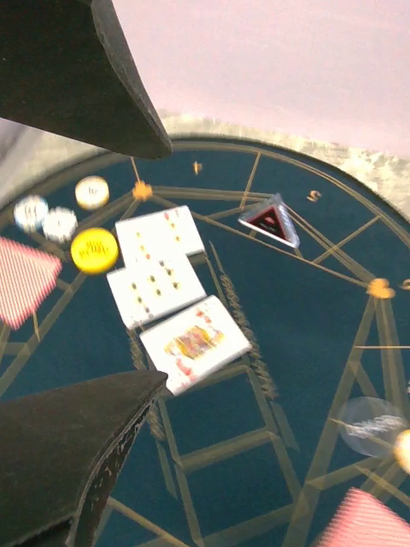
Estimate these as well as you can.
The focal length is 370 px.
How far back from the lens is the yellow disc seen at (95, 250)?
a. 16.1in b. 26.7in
a. 16.1in
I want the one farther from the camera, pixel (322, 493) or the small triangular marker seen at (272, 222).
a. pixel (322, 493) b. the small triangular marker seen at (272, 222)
b. the small triangular marker seen at (272, 222)
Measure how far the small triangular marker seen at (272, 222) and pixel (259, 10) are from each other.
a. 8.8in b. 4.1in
a. 8.8in
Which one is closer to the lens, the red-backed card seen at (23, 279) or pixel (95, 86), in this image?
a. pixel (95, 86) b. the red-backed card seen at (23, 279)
a. pixel (95, 86)
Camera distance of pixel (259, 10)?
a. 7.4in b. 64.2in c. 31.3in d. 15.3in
d. 15.3in
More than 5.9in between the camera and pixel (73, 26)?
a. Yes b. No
b. No
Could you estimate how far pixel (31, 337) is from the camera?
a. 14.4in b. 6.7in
a. 14.4in
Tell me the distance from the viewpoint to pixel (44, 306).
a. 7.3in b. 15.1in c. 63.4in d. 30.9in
b. 15.1in
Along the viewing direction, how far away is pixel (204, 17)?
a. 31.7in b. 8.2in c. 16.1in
c. 16.1in
